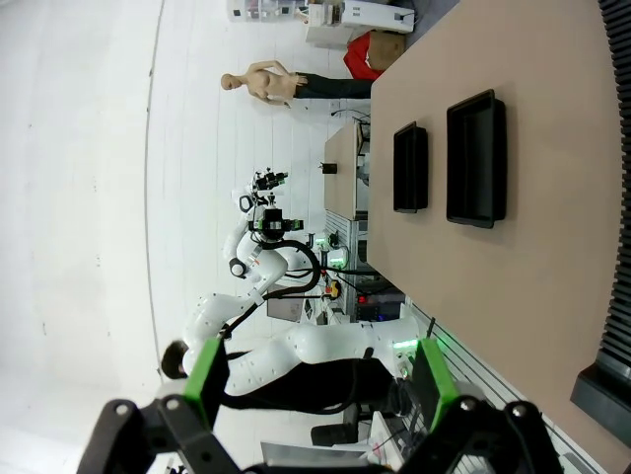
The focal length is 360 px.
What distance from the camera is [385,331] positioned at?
103.2 centimetres

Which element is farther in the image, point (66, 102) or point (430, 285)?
point (66, 102)

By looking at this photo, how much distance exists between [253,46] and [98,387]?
14.100ft

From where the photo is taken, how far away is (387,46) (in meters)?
2.851

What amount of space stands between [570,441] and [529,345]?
22.3cm

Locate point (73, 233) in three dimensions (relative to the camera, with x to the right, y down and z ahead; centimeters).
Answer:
(-261.4, -13.2, 317.6)

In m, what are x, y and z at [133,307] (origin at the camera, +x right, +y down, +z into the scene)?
(-1.970, 0.665, 3.423)

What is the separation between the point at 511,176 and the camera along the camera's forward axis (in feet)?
1.389

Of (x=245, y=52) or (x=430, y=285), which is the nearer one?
(x=430, y=285)

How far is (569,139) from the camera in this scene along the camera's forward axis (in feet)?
1.001

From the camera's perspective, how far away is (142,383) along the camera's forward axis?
11.698ft

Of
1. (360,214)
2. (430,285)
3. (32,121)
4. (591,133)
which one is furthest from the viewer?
(32,121)

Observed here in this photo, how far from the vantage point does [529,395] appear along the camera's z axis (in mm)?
360

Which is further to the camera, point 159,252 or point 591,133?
point 159,252

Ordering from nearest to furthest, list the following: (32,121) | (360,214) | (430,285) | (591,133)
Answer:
(591,133), (430,285), (360,214), (32,121)

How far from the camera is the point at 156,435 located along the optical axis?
8.5 centimetres

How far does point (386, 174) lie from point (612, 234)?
0.733 metres

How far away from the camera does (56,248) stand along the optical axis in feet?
10.339

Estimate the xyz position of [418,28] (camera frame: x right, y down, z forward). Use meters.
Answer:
(0.888, -1.886, 2.572)

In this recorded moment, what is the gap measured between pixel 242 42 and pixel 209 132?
1059 millimetres

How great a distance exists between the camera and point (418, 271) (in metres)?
0.744

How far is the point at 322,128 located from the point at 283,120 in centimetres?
42.7

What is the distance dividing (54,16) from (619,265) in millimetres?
4988
